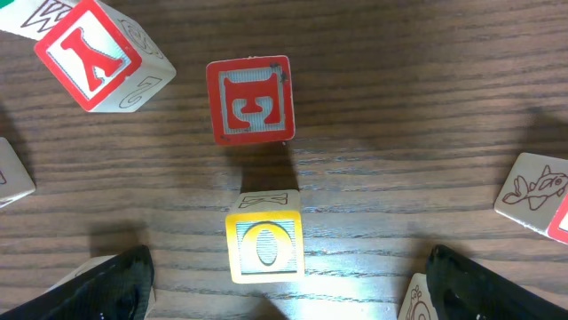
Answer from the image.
Operator: Reading the photo row by row from the top, which of the block located at x=98, y=52 or the yellow-faced cube located at x=264, y=240 would you reach first?
Options: the yellow-faced cube | the block
Robot: the block
Operator: If the photo were cut vertically halfway between the block located at x=98, y=52 and the yellow-faced cube located at x=264, y=240, would the block located at x=98, y=52 be on the right or left piece?
Options: right | left
Robot: left
